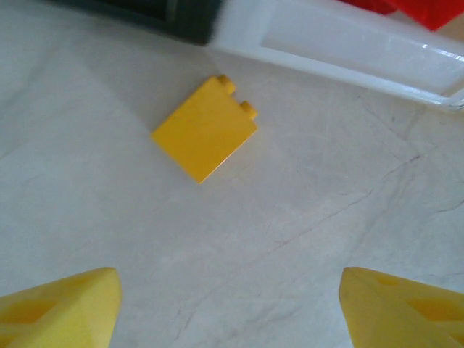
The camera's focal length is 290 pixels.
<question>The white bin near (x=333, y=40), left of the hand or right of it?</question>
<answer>Right.</answer>
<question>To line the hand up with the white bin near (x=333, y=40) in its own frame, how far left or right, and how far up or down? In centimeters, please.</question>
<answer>Right by 3.8 centimeters / up by 7.1 centimeters.</answer>
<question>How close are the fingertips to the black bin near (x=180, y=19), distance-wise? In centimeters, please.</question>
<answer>Approximately 8.9 centimeters.</answer>
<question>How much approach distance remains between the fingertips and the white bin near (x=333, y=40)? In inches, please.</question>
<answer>Approximately 1.8 inches.</answer>
